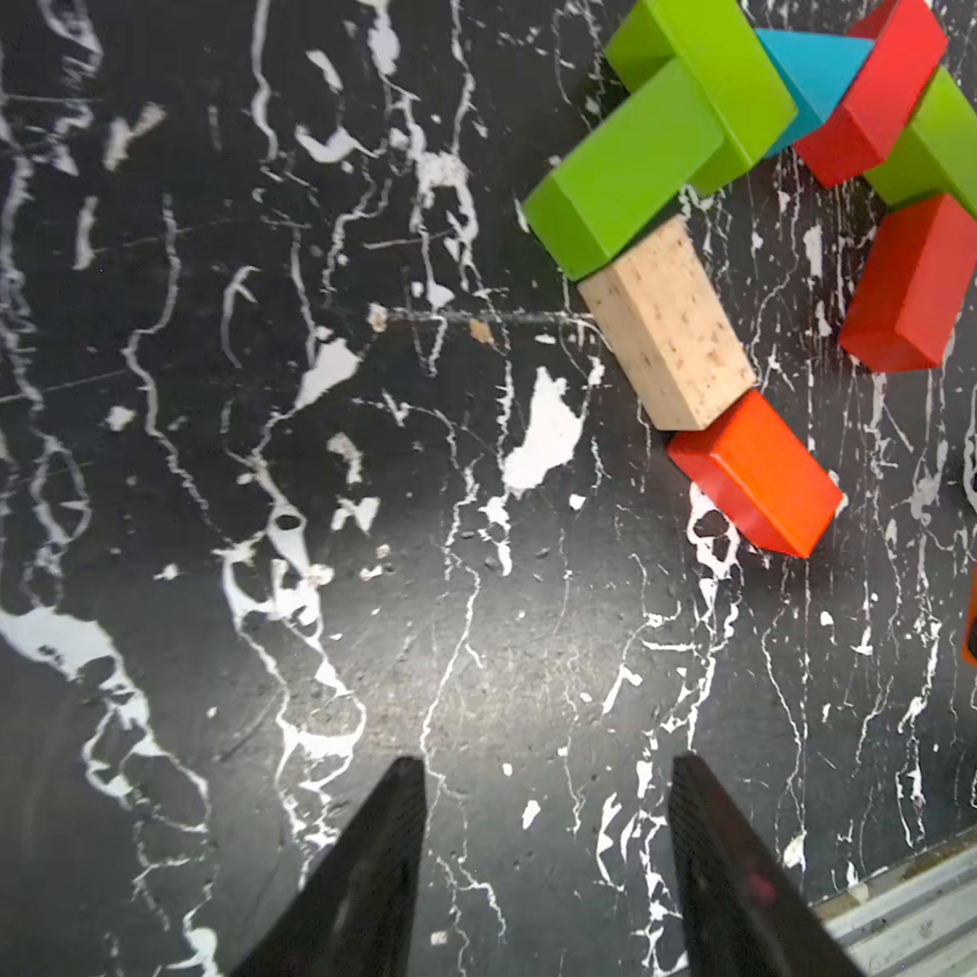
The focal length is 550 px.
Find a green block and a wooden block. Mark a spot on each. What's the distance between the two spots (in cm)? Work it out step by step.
Green block: pixel (945, 157), depth ≈ 21.3 cm
Wooden block: pixel (652, 300), depth ≈ 17.3 cm
Offset in the image plane ≈ 13.8 cm
Depth offset = 21.3 - 17.3 = 4.0 cm
Distance = √(offset in the image plane² + depth offset²) = √(13.8² + 4.0²) = 14.4 cm
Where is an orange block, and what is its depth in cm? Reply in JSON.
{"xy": [744, 459], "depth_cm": 19.0}
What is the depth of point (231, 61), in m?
0.152
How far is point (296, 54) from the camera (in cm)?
15.8
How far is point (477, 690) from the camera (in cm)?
19.1
